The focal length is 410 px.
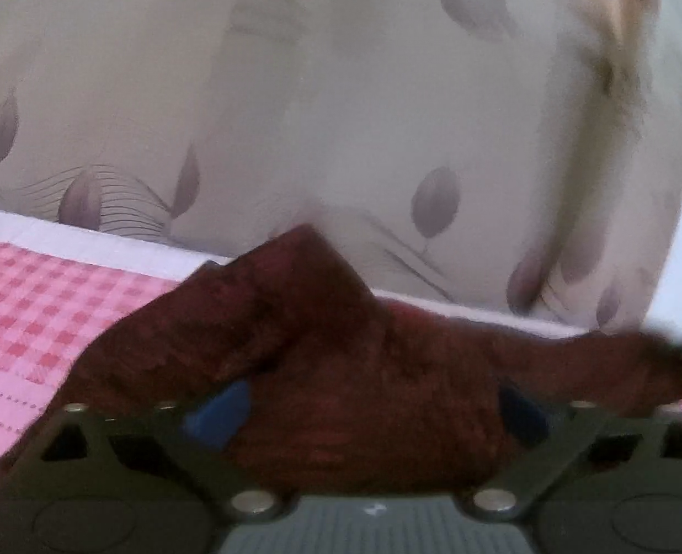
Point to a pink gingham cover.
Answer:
(21, 312)

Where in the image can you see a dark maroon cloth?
(324, 356)

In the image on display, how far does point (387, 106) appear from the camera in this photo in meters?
0.376

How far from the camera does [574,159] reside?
0.403 m

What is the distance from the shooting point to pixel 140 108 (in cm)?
34.5

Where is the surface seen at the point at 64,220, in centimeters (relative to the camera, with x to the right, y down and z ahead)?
(-30.7, -6.0, 38.0)

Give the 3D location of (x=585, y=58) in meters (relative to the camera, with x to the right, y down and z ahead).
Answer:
(0.270, -0.249, 0.359)

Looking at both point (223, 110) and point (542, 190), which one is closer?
point (223, 110)

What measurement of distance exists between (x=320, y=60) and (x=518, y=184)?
0.248 metres

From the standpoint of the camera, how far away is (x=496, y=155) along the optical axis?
0.404 meters

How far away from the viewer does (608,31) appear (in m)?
0.340

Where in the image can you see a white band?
(48, 234)

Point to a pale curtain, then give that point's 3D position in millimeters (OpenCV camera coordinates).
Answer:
[269,107], at (-69, -156, 360)

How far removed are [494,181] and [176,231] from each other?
334 mm

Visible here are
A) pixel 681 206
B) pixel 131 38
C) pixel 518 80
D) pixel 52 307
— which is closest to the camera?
pixel 52 307

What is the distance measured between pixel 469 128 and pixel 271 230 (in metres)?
0.226

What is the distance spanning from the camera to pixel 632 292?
48.0cm

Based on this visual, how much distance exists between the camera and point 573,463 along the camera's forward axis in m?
0.064

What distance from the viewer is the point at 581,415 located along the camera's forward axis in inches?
3.23

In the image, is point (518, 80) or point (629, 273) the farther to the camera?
point (629, 273)

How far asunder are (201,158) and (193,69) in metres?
0.087
